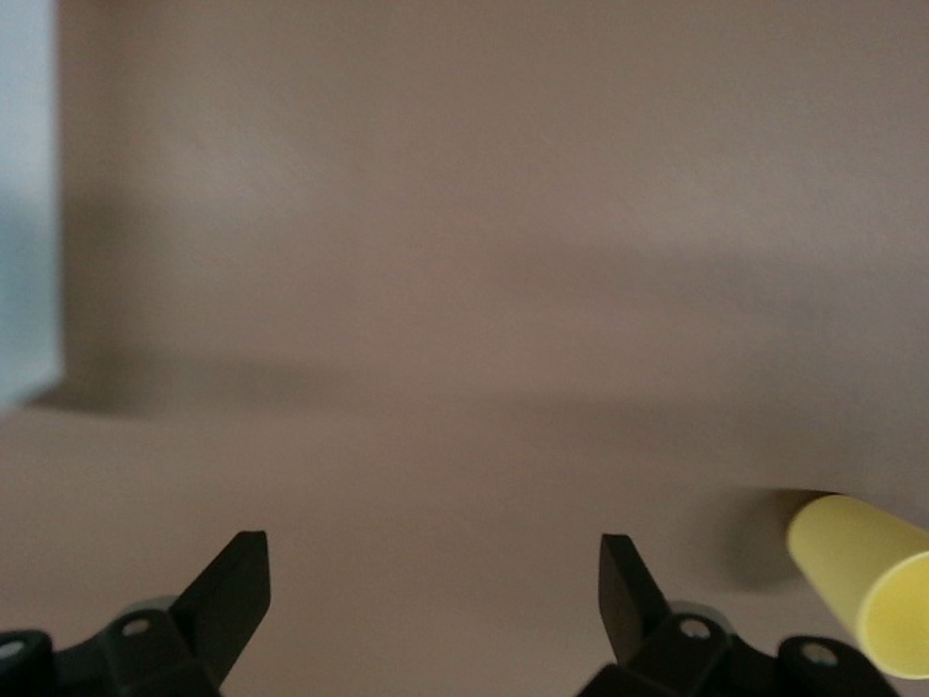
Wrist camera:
The gripper should point straight at the cup seen at (861,600). How far must it move in each in-plane direction? A rough figure will do.
Answer:
right: 0.22 m, then down: 0.08 m
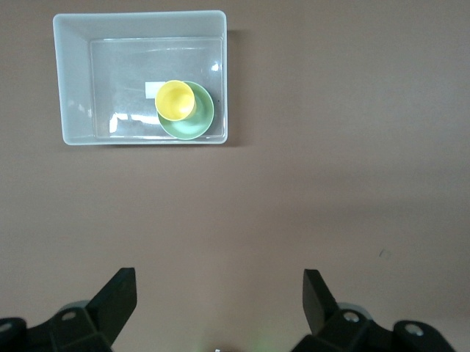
The gripper should point straight at the cup seen at (175,100). How far must it move in each in-plane direction? A rough figure will do.
Answer:
left: 0.11 m, then up: 0.18 m
